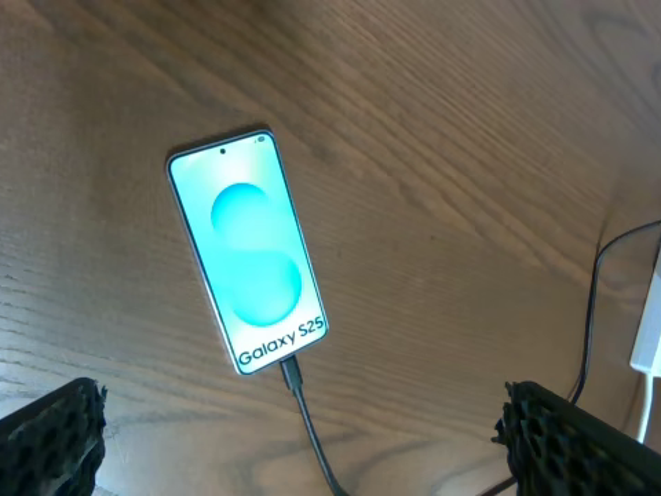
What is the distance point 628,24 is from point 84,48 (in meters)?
0.529

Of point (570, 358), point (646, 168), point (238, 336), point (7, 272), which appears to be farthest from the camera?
point (646, 168)

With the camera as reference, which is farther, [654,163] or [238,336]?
[654,163]

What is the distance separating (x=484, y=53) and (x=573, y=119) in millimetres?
138

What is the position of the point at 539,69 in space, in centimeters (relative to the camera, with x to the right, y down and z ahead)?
(18.9, -16.2, 41.8)

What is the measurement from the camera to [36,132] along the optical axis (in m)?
0.216

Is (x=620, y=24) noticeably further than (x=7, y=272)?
Yes

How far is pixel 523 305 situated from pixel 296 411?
0.251m

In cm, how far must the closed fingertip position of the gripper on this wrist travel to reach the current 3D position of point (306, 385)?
23.2

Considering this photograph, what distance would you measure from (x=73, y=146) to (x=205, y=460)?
0.206 meters

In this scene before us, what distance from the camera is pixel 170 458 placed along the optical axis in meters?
0.270

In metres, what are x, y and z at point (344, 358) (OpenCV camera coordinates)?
(0.010, 0.082, 0.333)

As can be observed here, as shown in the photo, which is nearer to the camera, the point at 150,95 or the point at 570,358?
the point at 150,95

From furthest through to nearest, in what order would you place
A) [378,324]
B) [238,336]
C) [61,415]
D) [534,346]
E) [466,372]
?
[534,346], [466,372], [378,324], [238,336], [61,415]

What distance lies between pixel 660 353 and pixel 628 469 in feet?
1.961

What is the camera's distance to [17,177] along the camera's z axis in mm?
214

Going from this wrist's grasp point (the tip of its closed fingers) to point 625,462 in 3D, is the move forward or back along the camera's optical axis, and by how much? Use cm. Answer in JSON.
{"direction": "back", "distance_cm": 3.1}

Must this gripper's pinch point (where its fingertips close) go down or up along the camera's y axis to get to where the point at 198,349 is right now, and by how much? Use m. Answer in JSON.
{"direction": "down", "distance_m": 0.029}

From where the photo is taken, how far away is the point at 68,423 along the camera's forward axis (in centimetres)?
8.3

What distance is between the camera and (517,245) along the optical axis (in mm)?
425

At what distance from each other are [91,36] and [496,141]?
31.9cm

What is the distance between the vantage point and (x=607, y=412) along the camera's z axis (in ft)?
1.789

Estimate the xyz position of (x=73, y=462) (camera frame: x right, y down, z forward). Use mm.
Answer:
(-52, 43, 86)

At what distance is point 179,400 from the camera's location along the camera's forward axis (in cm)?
27.0

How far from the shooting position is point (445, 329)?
0.387 metres

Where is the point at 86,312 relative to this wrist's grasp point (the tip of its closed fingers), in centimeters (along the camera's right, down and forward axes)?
(-12.7, 0.1, 14.2)

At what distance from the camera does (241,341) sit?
0.916ft
